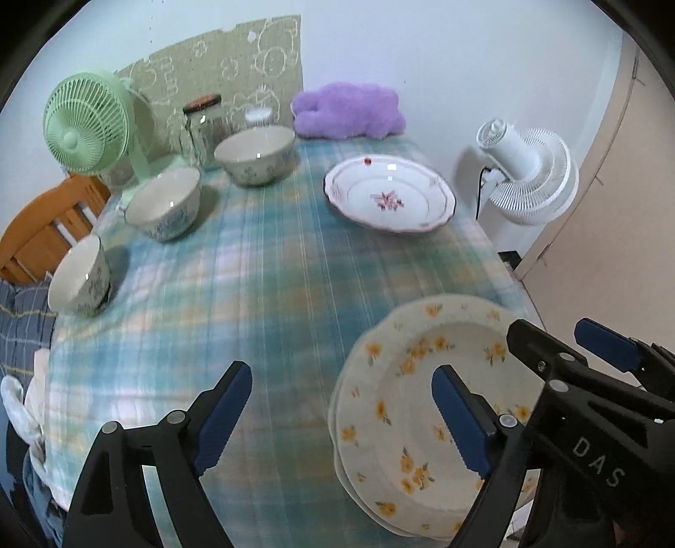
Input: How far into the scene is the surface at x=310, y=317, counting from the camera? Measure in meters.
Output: 0.25
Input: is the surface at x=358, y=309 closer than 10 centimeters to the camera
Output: no
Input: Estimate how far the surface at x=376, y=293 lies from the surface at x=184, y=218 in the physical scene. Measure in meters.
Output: 0.26
